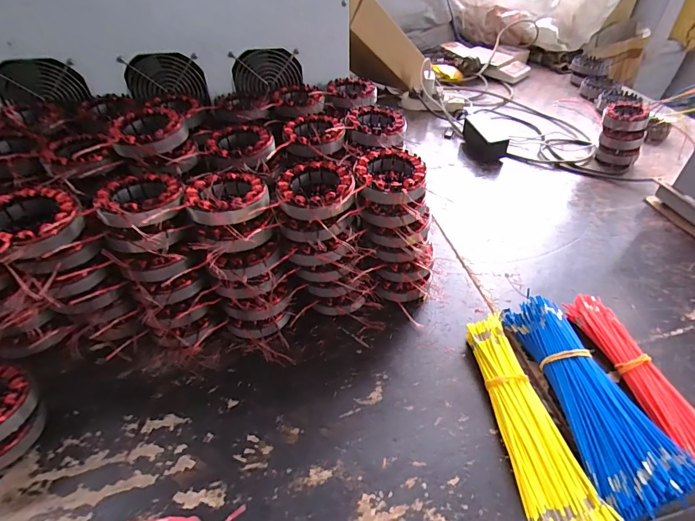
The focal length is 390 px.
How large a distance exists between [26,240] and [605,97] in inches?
52.22

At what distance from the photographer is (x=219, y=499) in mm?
378

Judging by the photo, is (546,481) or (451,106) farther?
(451,106)

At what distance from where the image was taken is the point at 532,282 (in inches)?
22.75

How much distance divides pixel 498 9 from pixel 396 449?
1572 millimetres

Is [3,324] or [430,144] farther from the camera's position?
[430,144]

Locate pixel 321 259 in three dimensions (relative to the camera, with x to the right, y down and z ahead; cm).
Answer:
(-2.9, -0.1, 46.9)

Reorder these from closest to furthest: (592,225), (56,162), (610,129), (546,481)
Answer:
(546,481), (56,162), (592,225), (610,129)

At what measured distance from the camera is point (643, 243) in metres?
0.643

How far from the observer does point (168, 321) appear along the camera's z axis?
1.512 ft

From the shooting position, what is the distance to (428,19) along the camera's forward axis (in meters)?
1.439

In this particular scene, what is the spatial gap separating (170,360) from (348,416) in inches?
9.19

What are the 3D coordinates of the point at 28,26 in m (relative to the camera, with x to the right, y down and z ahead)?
(-0.436, -0.323, 0.577)

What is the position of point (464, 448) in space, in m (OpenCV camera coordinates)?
(0.123, 0.197, 0.401)

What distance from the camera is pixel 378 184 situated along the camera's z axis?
436 millimetres

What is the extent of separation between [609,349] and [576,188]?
1.424 feet

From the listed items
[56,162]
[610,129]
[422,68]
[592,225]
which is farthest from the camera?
[422,68]

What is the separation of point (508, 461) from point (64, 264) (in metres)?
0.496

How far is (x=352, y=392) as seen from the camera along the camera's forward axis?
458 millimetres

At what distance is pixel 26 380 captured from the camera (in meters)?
0.418

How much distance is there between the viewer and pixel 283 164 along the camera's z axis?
56.2 centimetres

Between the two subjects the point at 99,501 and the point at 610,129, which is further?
the point at 610,129

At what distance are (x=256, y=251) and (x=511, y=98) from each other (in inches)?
40.20
